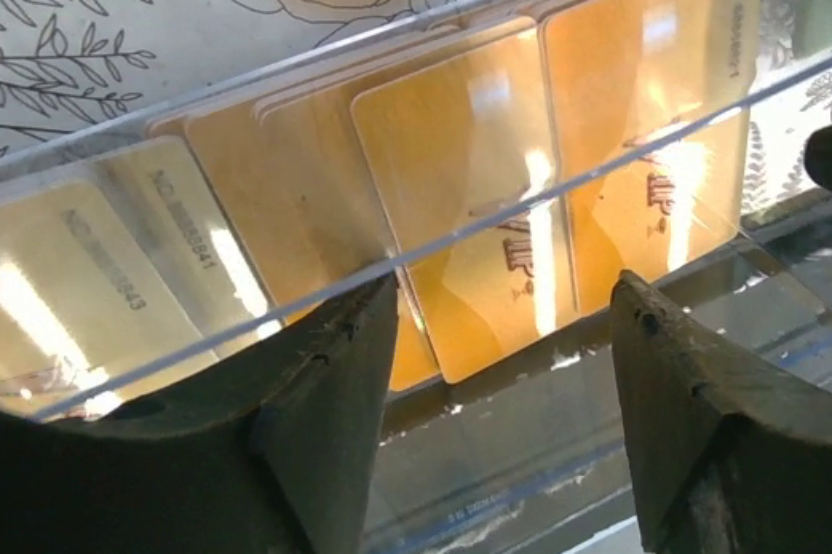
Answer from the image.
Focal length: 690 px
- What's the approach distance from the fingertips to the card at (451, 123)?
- 0.7 inches.
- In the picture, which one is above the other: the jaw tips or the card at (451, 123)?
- The card at (451, 123).
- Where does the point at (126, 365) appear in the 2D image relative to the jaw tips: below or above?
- Below.
